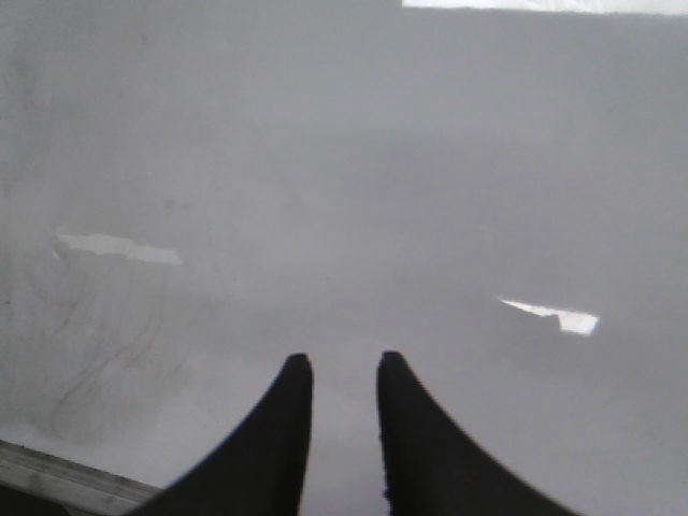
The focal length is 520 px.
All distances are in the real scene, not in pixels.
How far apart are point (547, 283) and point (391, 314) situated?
0.213ft

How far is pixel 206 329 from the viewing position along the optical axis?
0.247 metres

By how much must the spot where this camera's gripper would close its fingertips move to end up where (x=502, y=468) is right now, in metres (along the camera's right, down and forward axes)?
(0.020, -0.002, -0.046)

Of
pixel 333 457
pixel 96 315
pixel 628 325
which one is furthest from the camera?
pixel 96 315

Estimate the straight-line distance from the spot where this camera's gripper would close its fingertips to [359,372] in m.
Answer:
0.116

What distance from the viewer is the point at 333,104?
0.759 feet

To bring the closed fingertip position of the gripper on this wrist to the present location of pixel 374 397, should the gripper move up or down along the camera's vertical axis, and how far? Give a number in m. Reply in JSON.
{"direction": "down", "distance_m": 0.034}

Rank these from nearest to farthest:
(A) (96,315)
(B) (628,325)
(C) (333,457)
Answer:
(B) (628,325) → (C) (333,457) → (A) (96,315)

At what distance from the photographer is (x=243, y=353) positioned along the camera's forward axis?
0.797 feet

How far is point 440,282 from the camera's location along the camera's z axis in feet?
0.730

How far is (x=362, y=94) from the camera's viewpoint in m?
0.229

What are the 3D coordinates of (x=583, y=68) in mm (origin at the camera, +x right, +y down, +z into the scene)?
(92, -70, 209)

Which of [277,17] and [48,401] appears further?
[48,401]

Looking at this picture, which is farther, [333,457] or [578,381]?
[333,457]

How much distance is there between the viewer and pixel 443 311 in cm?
22.3

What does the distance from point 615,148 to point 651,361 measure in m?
0.084

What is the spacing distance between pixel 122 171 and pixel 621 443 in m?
0.249

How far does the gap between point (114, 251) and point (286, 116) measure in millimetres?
107

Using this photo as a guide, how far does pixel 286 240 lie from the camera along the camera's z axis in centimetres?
23.7

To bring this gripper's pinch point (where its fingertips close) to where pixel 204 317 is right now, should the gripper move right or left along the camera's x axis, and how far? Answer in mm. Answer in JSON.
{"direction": "left", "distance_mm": 68}

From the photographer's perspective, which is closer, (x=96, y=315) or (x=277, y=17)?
(x=277, y=17)

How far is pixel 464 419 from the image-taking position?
22.2cm

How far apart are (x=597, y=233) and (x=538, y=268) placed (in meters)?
0.026

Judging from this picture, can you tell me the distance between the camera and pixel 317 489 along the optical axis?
0.237 meters

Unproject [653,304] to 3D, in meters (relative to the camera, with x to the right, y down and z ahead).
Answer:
(0.118, 0.022, 0.205)

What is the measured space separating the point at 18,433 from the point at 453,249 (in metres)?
0.236

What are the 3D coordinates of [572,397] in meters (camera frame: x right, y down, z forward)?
(0.090, 0.060, 0.212)
